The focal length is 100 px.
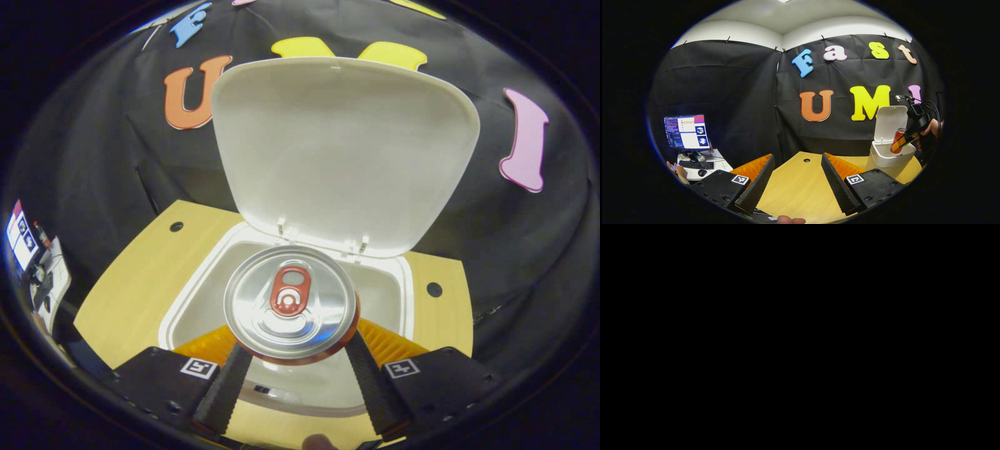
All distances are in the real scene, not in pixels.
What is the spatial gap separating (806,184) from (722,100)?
2.681ft

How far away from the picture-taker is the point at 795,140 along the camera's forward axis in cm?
93.2

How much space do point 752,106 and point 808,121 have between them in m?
0.494

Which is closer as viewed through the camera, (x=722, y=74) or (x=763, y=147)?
(x=722, y=74)

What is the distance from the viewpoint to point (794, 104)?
0.893 metres

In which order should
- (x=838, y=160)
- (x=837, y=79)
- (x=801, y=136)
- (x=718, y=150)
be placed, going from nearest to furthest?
(x=838, y=160) → (x=718, y=150) → (x=837, y=79) → (x=801, y=136)

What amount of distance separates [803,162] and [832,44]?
1205mm

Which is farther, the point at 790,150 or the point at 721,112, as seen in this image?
the point at 790,150

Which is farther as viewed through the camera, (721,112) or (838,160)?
(721,112)

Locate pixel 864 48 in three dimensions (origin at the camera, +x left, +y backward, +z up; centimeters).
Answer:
(-56.5, -54.8, 64.2)

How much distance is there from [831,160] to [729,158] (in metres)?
0.790

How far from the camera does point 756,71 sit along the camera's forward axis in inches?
29.91

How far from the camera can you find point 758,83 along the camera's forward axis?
0.780 metres

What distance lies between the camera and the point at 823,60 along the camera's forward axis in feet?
2.491

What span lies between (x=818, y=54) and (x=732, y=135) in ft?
3.519

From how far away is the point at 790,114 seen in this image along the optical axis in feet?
2.942

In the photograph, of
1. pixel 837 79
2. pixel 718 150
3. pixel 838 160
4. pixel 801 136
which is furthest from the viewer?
pixel 801 136

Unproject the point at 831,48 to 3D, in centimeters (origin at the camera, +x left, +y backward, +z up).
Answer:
(-29.3, -70.4, 67.9)

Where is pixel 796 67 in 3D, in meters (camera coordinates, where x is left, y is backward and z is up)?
(0.035, -0.894, 0.524)

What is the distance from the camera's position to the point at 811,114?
0.841m

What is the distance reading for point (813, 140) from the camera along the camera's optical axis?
2.746ft

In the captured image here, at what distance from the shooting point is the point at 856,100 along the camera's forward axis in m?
0.667

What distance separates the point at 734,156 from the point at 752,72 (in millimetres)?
802
